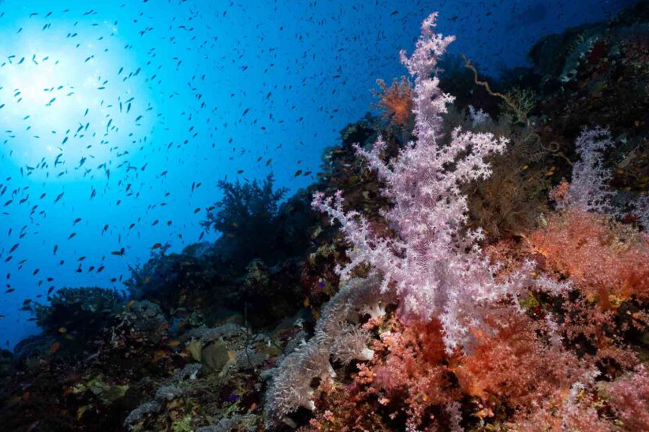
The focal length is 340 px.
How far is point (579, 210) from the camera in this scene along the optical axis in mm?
4112

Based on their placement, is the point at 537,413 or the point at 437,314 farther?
the point at 437,314

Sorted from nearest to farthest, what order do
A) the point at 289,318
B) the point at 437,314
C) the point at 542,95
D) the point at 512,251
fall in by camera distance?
the point at 437,314 < the point at 512,251 < the point at 289,318 < the point at 542,95

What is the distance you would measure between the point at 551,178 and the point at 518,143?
1065mm

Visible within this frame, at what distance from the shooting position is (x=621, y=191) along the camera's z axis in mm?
5101

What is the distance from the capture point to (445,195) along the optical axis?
3699 millimetres

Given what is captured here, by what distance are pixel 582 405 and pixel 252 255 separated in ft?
42.2

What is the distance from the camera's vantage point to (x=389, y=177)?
3.85 meters

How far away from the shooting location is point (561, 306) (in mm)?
3348

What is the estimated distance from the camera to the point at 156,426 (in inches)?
213

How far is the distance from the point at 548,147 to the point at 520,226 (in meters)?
3.03

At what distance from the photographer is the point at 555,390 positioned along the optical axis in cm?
272

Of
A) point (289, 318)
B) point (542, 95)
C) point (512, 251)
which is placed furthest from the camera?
point (542, 95)

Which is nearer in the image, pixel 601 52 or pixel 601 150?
pixel 601 150

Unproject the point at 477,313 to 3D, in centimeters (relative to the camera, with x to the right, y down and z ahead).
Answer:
(142, 90, 310)

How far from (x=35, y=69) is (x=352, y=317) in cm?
7826

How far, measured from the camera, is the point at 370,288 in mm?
4139

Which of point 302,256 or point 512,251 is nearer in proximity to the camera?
point 512,251

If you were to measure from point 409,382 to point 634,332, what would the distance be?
2067 mm

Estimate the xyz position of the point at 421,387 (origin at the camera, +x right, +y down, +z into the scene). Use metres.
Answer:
(0.88, 1.53, 3.03)

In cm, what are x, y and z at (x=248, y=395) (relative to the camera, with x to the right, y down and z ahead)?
(-118, 280, 540)

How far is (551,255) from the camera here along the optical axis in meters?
3.91

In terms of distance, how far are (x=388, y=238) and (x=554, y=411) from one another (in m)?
2.05
